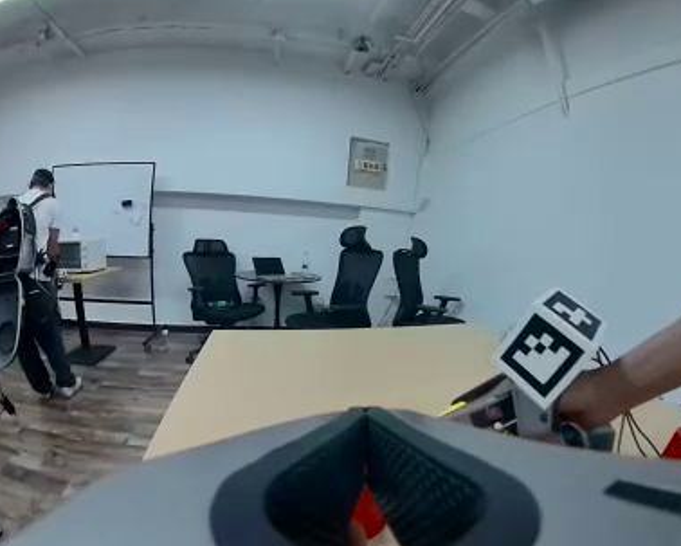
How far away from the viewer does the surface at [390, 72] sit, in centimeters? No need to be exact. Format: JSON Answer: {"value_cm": 262}
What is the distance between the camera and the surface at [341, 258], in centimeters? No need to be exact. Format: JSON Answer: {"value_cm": 230}
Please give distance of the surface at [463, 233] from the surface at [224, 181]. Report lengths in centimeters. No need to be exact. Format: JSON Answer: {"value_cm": 233}
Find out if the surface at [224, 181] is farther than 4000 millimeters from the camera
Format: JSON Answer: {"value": false}
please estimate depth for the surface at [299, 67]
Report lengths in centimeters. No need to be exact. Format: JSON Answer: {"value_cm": 248}
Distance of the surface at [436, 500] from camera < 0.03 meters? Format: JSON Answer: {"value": false}
